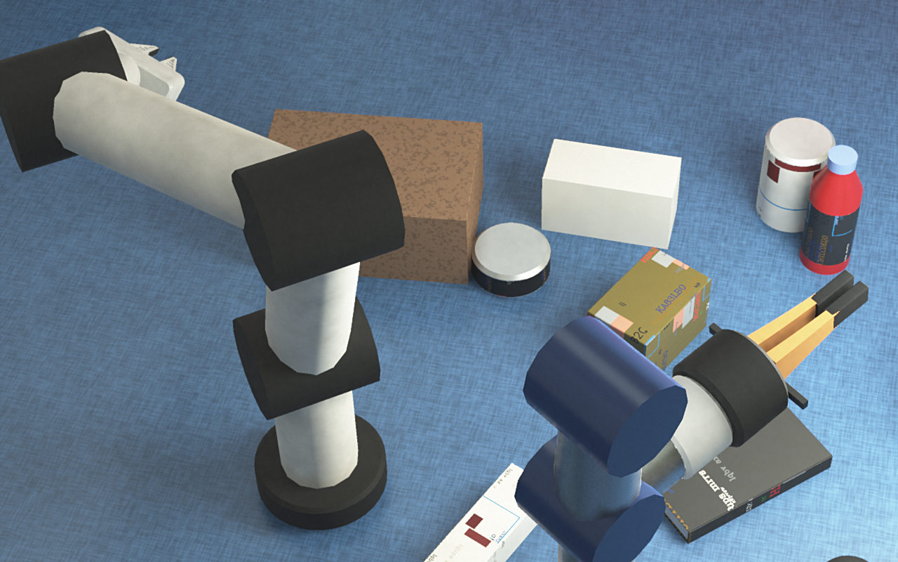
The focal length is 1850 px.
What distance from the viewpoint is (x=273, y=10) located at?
2309 mm

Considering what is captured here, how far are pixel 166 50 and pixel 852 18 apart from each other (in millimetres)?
842

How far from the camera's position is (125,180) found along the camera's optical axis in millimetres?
2112

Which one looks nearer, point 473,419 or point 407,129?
point 473,419

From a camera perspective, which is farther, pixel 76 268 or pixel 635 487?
pixel 76 268

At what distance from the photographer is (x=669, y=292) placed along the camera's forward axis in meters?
1.875

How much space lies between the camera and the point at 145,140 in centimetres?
150.0

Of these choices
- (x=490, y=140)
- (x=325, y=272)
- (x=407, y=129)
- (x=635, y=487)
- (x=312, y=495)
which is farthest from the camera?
(x=490, y=140)

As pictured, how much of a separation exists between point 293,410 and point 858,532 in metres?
0.554

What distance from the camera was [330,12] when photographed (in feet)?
7.558

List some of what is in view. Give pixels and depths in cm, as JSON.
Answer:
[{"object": "bottle", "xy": [832, 213], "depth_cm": 191.9}]

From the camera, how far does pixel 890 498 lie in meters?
1.790

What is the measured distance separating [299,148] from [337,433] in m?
0.398

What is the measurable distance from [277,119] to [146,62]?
27.8 cm

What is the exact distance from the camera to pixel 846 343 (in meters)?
1.922

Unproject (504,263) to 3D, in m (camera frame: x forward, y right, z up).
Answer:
(1.963, 0.059, 0.019)

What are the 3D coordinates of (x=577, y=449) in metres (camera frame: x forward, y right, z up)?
(1.286, 0.089, -0.117)

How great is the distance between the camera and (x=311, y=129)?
2015mm
